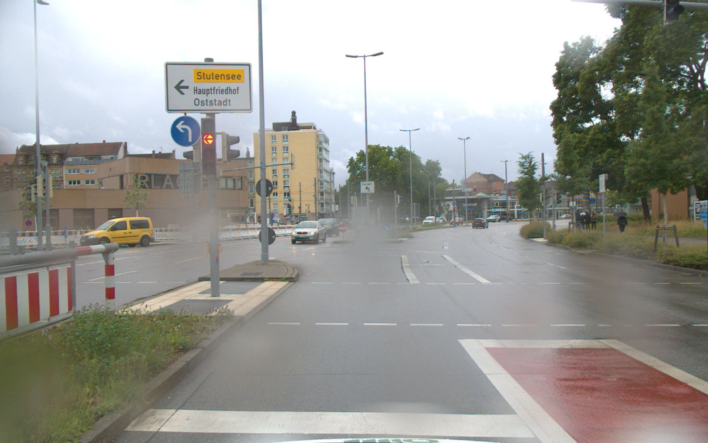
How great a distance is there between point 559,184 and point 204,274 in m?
21.9

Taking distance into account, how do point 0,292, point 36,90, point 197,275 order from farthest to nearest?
point 36,90
point 197,275
point 0,292

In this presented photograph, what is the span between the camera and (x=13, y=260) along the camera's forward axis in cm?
593

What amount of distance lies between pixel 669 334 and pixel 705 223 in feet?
108

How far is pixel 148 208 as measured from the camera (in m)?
50.7

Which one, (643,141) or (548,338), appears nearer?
(548,338)

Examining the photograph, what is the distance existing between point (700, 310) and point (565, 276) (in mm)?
6168

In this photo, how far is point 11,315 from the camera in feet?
19.2

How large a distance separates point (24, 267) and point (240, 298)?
5928 mm

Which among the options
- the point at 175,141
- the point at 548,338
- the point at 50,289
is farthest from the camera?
the point at 175,141

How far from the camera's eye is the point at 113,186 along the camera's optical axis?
2359 inches

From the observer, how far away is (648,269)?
60.2ft

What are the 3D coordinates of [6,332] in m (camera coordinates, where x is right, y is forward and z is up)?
(-3.42, 5.76, -1.06)

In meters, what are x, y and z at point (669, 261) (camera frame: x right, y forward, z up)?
(10.16, 19.57, -1.38)

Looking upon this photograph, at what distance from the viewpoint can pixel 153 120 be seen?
11664mm

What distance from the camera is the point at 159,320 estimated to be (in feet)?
25.8

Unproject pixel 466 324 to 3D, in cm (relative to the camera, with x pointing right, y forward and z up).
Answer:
(161, 899, -154)

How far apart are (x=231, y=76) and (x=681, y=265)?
47.0ft

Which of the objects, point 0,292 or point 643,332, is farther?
point 643,332

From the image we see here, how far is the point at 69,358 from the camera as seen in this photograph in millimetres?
6000

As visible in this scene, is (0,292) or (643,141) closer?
(0,292)

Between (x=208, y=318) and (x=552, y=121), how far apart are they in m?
52.4

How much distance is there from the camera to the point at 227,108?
11.9 meters
